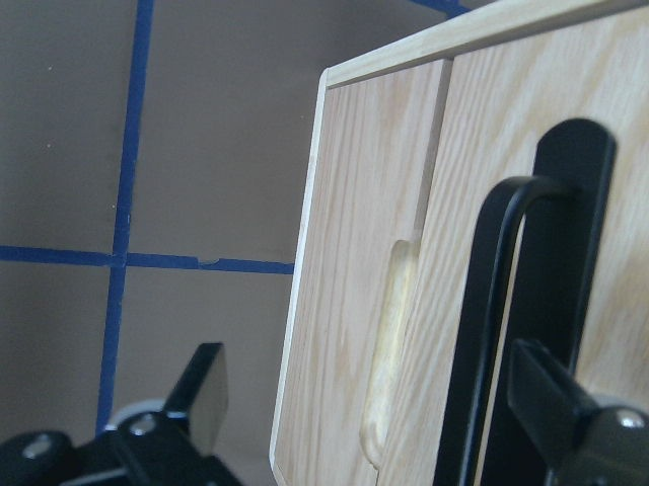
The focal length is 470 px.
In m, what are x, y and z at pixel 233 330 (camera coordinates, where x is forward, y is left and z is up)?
(0.373, 0.078, -0.070)

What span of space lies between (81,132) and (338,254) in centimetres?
18.4

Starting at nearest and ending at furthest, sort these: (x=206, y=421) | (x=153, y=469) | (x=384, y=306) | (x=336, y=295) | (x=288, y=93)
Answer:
1. (x=153, y=469)
2. (x=206, y=421)
3. (x=384, y=306)
4. (x=336, y=295)
5. (x=288, y=93)

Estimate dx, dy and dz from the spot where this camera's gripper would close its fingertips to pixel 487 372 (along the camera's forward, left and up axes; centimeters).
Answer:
(-1.5, -3.5, -0.1)

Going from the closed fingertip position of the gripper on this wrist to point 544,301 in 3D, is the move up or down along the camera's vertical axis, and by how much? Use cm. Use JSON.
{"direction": "up", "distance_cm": 1.9}

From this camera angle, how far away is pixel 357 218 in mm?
290

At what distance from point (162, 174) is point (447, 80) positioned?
0.206 meters

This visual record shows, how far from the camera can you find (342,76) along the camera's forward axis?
32.7cm

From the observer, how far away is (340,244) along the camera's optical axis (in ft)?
1.013

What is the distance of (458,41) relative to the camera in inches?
8.39

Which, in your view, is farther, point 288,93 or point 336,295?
point 288,93

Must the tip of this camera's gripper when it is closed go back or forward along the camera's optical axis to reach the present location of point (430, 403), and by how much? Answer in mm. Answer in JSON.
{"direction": "forward", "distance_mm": 57}

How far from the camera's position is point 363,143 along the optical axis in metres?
0.290

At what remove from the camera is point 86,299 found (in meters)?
0.327

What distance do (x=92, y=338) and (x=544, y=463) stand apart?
29.9 cm

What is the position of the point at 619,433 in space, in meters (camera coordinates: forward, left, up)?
(0.095, -0.058, -0.039)

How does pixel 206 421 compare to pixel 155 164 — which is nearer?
pixel 206 421

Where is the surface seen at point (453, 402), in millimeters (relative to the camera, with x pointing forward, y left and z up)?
(155, -40, -53)

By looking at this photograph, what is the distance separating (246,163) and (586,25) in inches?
9.65

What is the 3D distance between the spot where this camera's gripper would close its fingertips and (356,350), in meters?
0.124

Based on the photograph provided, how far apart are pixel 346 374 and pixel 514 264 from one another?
0.151m

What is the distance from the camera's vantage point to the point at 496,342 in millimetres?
144

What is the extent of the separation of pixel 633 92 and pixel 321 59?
0.256 metres

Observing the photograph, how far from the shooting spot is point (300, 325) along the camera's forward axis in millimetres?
363

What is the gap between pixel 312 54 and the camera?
13.97 inches

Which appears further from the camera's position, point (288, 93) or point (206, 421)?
point (288, 93)

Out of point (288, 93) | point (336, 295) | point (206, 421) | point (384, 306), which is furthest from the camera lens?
point (288, 93)
